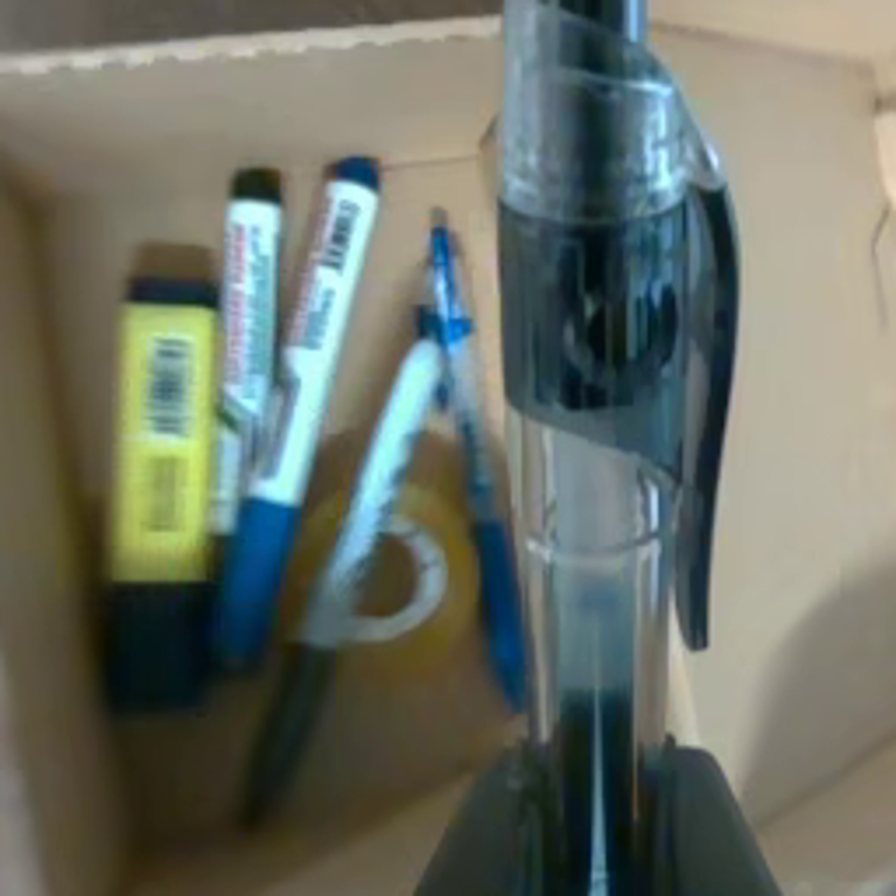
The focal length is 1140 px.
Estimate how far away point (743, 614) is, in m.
0.270
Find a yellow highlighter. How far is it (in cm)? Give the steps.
Position in the image: (169, 320)
Edges: (156, 709), (167, 282)
Apparent size = √((167 − 156)² + (709 − 282)²) = 427 px
True size ≈ 11.4 cm
Distance = focal length × true size / apparent size = 1140 × 11.4 / 427 = 30.4 cm
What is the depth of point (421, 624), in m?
0.323
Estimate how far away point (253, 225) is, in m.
0.317
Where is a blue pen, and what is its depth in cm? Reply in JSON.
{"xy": [449, 323], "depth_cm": 34.0}
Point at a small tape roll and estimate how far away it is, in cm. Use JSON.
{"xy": [411, 624], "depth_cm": 32.1}
